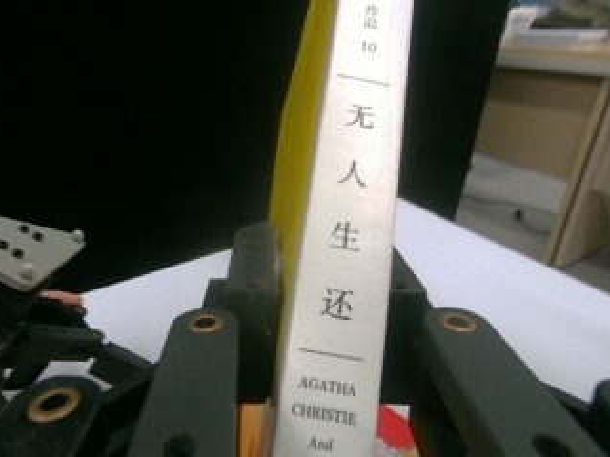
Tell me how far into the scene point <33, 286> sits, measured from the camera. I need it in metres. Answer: 0.164 m
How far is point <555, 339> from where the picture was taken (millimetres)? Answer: 328 mm
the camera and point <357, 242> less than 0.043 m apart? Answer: No
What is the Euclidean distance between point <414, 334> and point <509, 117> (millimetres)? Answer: 1734 mm
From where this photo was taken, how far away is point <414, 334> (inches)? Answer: 3.1 in
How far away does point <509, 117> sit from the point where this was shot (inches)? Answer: 62.7 in
